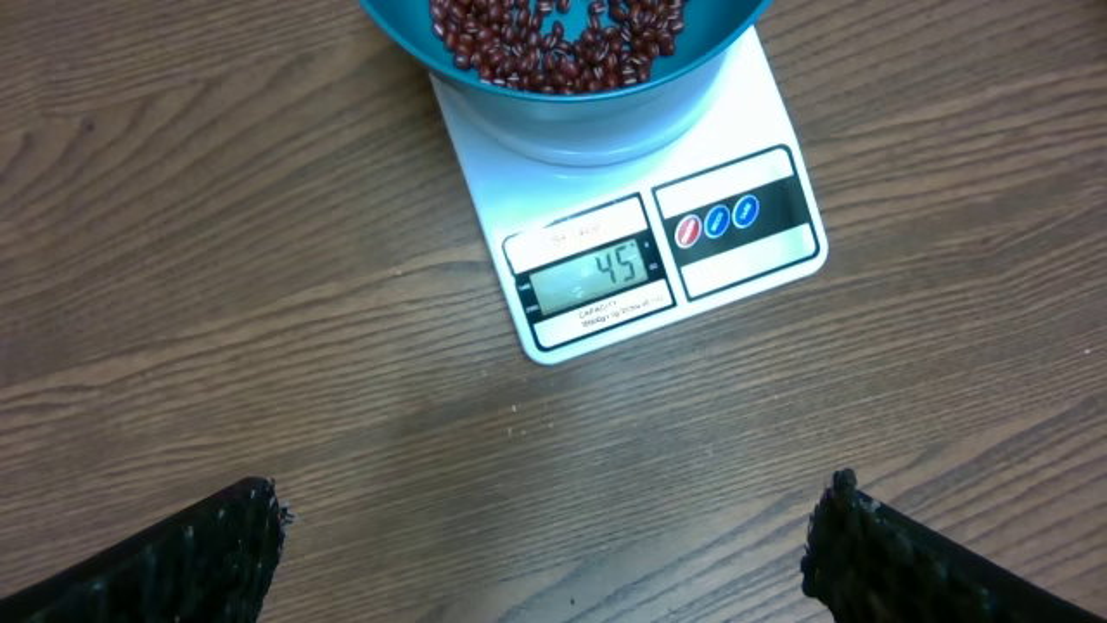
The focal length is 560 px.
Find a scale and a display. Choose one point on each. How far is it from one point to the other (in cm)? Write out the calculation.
Scale: pixel (654, 236), depth: about 26.0 cm
Display: pixel (606, 270), depth: about 26.0 cm
Difference across the image: about 2.7 cm
Depth difference = 26.0 - 26.0 = 0.0 cm
Distance = sqrt(difference across the image^2 + depth difference^2) = sqrt(2.7^2 + 0.0^2) = 2.7 cm
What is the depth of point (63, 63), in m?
0.28
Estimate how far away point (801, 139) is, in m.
0.28
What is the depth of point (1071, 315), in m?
0.28
